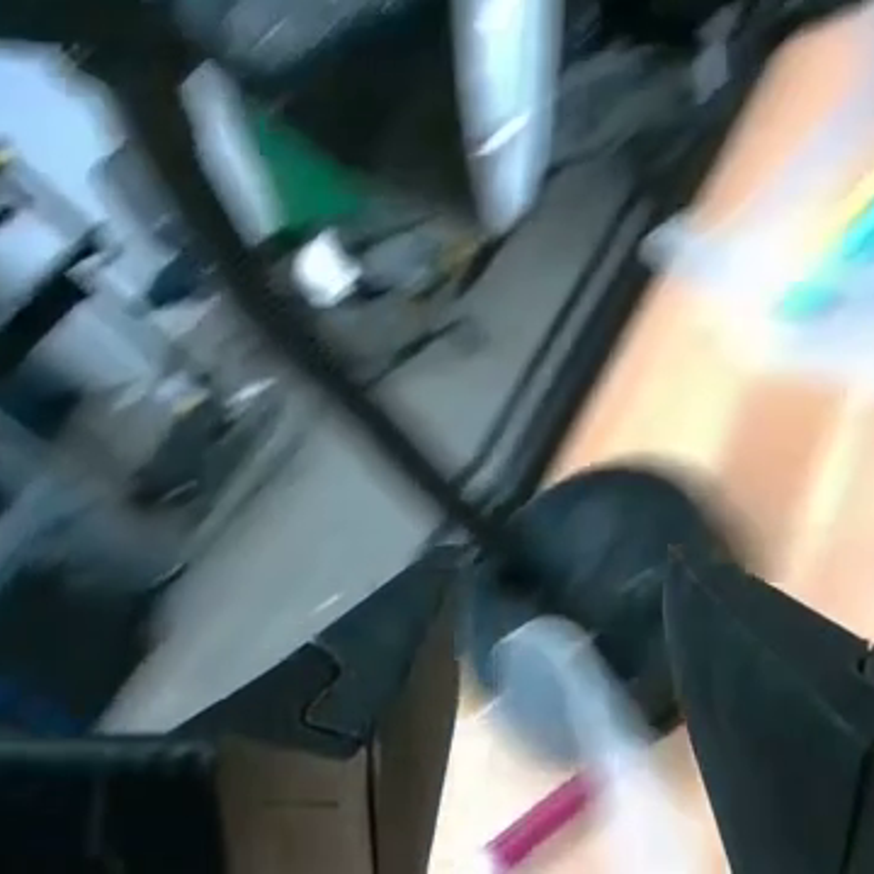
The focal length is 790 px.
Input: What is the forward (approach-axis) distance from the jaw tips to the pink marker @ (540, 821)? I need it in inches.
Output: The pink marker @ (540, 821) is 4.6 inches ahead.
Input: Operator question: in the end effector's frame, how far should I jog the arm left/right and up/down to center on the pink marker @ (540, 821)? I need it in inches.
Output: You'd move 0.1 inches to the right and 6.4 inches down.
